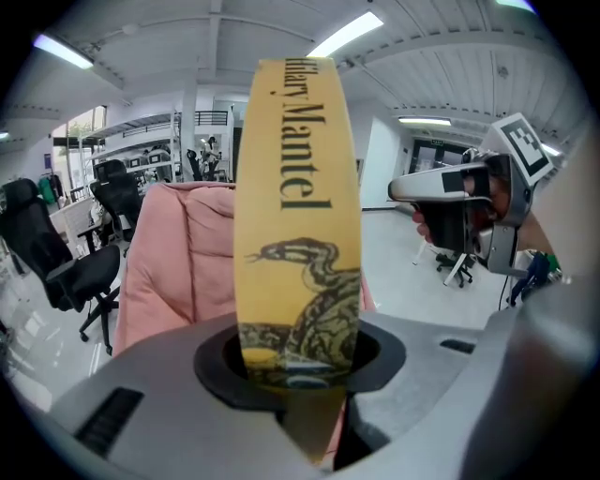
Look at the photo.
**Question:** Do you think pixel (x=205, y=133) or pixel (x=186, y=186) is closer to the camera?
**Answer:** Pixel (x=186, y=186)

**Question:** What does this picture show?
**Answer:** A wide-angle view of a bright indoor workspace, with a book held upright in front of the camera, office chairs, shelving and another hand-held gripper in the background.

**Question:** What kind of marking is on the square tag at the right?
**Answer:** A black-and-white blocky pattern

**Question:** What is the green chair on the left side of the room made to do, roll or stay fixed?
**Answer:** The chair there is black, not green; it has wheels to roll.

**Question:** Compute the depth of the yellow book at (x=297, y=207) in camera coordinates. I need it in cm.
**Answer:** 5 cm

